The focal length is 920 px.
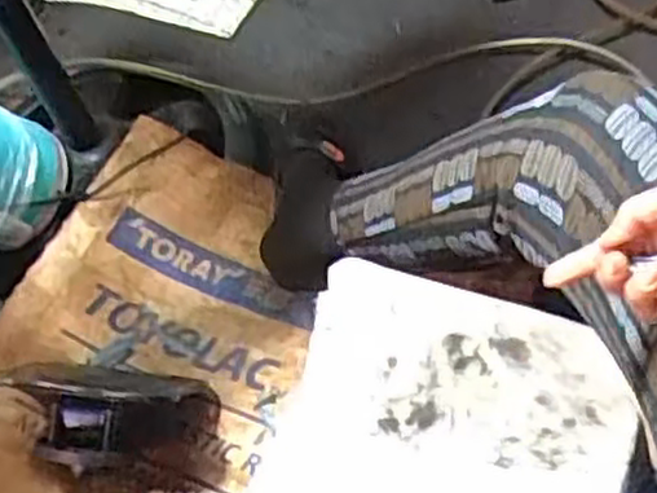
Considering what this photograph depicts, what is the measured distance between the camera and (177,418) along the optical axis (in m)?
0.96

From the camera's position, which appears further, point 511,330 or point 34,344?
point 34,344

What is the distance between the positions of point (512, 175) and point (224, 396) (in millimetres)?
425

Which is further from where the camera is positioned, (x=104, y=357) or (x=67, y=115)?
(x=67, y=115)

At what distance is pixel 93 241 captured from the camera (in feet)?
3.47

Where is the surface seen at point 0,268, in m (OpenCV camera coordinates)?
(-0.372, 0.024, 1.070)

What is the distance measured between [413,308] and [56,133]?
24.82 inches

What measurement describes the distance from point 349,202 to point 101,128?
0.40 meters

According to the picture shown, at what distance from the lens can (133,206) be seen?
3.549ft

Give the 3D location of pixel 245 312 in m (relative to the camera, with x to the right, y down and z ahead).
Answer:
(-0.092, 0.072, 1.033)

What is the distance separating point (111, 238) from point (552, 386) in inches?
23.14

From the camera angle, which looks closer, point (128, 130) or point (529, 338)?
point (529, 338)

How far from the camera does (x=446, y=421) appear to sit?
650mm

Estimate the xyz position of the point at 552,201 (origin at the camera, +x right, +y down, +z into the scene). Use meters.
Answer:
(0.161, -0.033, 0.653)

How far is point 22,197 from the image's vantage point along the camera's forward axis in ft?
3.50

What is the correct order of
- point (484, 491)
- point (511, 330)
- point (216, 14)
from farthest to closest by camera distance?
point (216, 14)
point (511, 330)
point (484, 491)

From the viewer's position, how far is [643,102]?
63.0 centimetres

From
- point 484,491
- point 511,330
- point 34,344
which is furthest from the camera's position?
point 34,344

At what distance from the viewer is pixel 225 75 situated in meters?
1.40

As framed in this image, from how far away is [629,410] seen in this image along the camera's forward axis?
63.0cm

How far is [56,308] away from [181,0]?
596 millimetres

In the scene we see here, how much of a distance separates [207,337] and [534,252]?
449 mm

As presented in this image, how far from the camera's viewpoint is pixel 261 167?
1.17 meters
